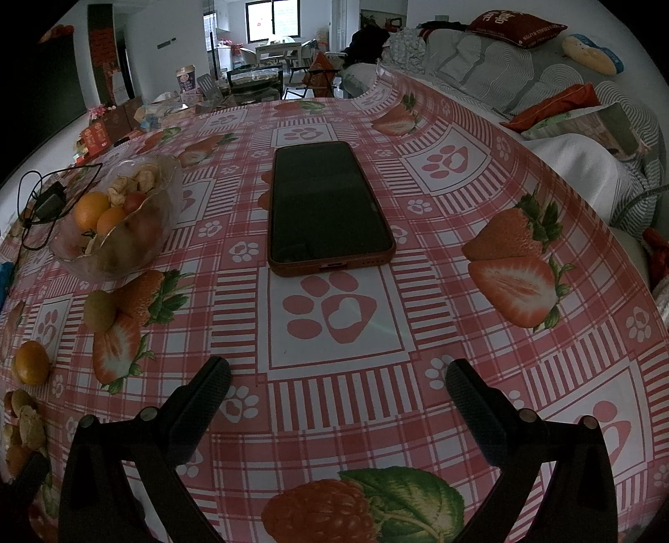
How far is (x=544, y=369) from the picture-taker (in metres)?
0.098

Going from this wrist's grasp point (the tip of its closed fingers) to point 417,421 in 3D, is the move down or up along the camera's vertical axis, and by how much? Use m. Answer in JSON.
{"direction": "down", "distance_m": 0.022}

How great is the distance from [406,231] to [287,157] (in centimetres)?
12.6

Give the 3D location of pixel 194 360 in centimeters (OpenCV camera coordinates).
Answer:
(-7.0, 3.7, 11.0)

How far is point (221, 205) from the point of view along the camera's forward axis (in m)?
0.183

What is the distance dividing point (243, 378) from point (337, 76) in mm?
2524

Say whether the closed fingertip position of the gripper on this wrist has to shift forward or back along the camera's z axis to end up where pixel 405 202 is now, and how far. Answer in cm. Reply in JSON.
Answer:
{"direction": "forward", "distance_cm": 5.3}

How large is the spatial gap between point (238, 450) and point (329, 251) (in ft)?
0.360

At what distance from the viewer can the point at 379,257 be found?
14.1 cm

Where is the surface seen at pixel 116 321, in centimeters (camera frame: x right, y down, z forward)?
(-14.1, 2.3, 11.9)

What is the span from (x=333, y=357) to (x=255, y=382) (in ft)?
0.123

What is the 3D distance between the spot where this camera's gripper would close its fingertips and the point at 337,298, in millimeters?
30

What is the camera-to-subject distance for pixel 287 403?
102 millimetres

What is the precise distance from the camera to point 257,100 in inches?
20.62

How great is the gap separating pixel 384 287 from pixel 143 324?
14.2 centimetres

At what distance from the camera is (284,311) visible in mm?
129

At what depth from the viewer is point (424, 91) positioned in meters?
0.214

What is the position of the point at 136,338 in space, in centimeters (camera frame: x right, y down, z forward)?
(-11.5, 3.1, 11.4)

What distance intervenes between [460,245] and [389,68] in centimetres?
31.0

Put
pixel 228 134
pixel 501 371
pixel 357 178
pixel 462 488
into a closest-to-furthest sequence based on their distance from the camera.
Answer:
1. pixel 462 488
2. pixel 501 371
3. pixel 357 178
4. pixel 228 134

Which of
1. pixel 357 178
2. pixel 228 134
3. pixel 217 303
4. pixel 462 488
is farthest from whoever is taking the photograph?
pixel 228 134

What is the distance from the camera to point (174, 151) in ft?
0.864

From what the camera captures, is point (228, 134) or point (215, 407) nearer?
point (215, 407)

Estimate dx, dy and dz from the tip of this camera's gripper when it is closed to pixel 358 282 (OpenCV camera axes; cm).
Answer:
(1.1, -3.8, 1.1)

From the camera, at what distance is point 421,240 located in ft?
0.519

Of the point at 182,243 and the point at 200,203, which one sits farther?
the point at 200,203

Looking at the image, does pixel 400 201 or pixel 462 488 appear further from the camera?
pixel 400 201
